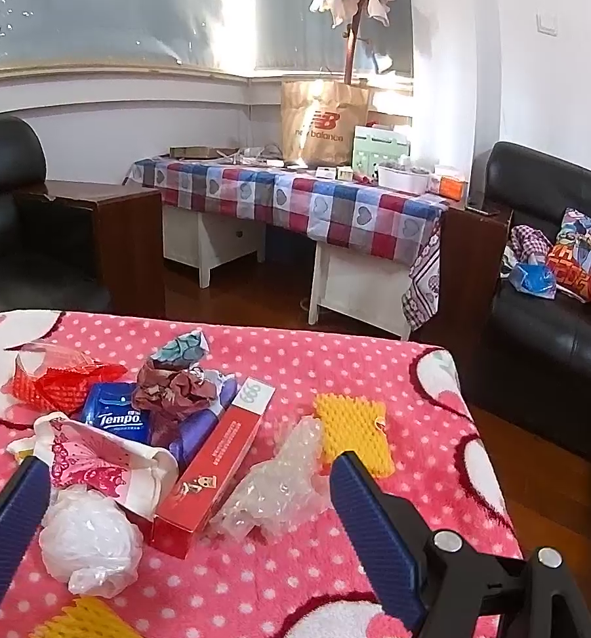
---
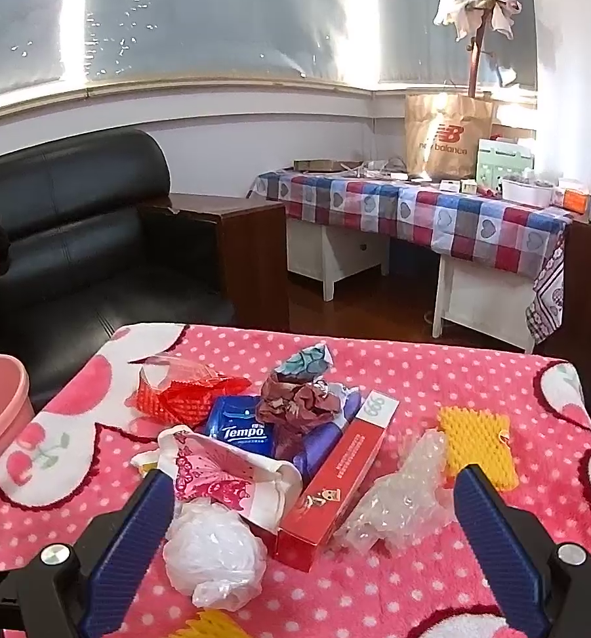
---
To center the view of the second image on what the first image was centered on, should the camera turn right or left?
Right

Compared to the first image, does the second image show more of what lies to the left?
Yes

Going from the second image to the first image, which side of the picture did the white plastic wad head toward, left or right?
Left

